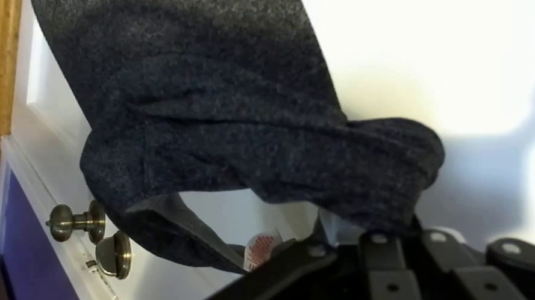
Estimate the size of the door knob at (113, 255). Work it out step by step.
True span ~ 5.3 cm
Edges: (113, 234), (113, 276)
Apparent span = 276 - 234 = 42 px
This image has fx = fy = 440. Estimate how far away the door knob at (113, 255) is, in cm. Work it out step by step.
Depth = focal length * true span / apparent span = 440 * 5.3 / 42 = 55.5 cm
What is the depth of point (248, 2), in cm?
14.8
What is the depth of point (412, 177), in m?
0.135
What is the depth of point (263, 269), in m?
0.113
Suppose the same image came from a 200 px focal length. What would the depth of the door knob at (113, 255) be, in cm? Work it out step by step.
Depth = focal length * true span / apparent span = 200 * 5.3 / 42 = 25.2 cm
